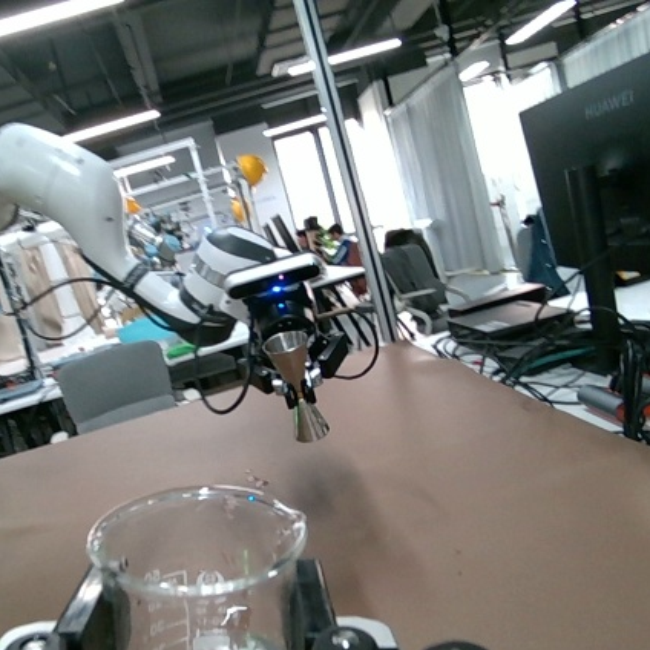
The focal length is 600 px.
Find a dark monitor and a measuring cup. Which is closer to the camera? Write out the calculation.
Dark monitor: at (649, 123), depth ≈ 82.7 cm
Measuring cup: at (196, 563), depth ≈ 16.0 cm
Compare the depths: 16.0 < 82.7
Closer: measuring cup
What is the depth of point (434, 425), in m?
0.927
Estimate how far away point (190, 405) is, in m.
1.538
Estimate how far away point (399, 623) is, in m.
0.509
